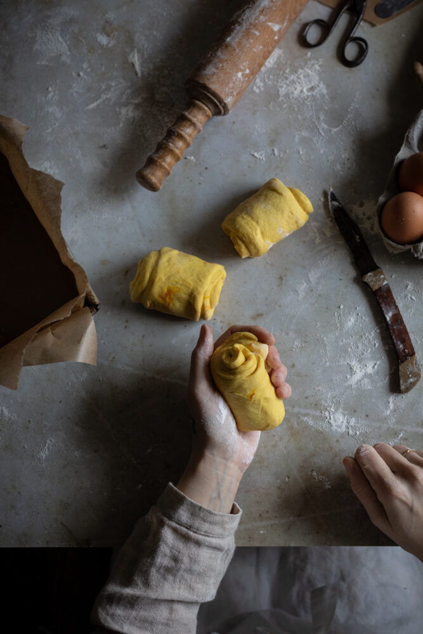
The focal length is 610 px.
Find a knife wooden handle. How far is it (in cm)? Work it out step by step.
Pixel: (395, 323)
Opposite edges: (381, 286), (408, 358)
Size in pixels = √((408 − 381)² + (358 − 286)²) = 77 px
Actual size ≈ 7.5 cm
Depth = focal length × actual size ÷ size in pixels = 610 × 7.5 ÷ 77 = 59.4 cm
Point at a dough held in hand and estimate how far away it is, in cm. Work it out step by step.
Pixel: (247, 381)
Opposite edges: (230, 336), (263, 430)
Size in pixels = √((263 − 230)² + (430 − 336)²) = 100 px
Actual size ≈ 8.4 cm
Depth = focal length × actual size ÷ size in pixels = 610 × 8.4 ÷ 100 = 51.2 cm
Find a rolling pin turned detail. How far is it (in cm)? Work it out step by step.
Pixel: (173, 145)
Opposite edges: (143, 186), (203, 104)
Size in pixels = √((203 − 143)² + (186 − 104)²) = 102 px
Actual size ≈ 9.4 cm
Depth = focal length × actual size ÷ size in pixels = 610 × 9.4 ÷ 102 = 56.2 cm
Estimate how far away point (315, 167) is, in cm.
61.7
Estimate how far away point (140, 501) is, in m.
0.566
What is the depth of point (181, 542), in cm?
51.8
